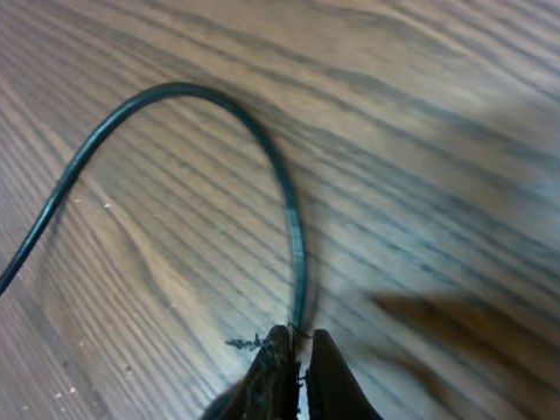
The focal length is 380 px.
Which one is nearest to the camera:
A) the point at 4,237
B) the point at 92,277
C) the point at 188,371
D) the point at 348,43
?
the point at 348,43

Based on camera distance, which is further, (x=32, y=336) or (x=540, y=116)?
(x=32, y=336)

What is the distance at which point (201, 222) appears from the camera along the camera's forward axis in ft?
0.48

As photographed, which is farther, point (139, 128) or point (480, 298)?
point (139, 128)

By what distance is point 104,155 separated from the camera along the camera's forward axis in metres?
0.17

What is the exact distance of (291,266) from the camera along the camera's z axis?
13.0 cm

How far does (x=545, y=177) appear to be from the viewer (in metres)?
0.10

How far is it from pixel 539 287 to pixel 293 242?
0.240 ft

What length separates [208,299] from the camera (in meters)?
0.15

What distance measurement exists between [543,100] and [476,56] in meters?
0.02

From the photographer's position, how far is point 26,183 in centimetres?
20.0

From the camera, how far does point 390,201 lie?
0.11 m

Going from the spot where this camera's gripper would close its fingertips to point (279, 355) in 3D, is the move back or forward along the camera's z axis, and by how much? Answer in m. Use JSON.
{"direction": "back", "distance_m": 0.019}

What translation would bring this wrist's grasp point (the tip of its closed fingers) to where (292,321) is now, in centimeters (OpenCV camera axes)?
(-0.3, 0.4, 3.5)

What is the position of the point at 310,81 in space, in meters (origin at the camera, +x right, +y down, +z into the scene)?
(0.011, -0.044, 0.127)

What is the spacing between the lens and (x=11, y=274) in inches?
7.93

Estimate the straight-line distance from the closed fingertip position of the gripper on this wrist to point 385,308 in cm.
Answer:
3.3

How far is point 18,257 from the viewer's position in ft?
0.65

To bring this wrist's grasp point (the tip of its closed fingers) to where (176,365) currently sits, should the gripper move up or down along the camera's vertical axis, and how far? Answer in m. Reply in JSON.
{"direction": "down", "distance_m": 0.027}

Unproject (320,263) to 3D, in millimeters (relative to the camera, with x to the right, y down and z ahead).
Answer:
(14, 18, 125)

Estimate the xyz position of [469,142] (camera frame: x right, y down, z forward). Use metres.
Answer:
(0.054, -0.019, 0.104)

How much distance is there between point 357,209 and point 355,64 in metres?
0.05

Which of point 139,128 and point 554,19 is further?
point 139,128

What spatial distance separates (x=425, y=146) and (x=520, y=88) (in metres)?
0.03

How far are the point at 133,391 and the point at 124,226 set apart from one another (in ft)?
0.23

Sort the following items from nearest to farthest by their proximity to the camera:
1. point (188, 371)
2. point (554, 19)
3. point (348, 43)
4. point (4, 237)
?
1. point (554, 19)
2. point (348, 43)
3. point (188, 371)
4. point (4, 237)

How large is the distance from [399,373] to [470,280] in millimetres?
36
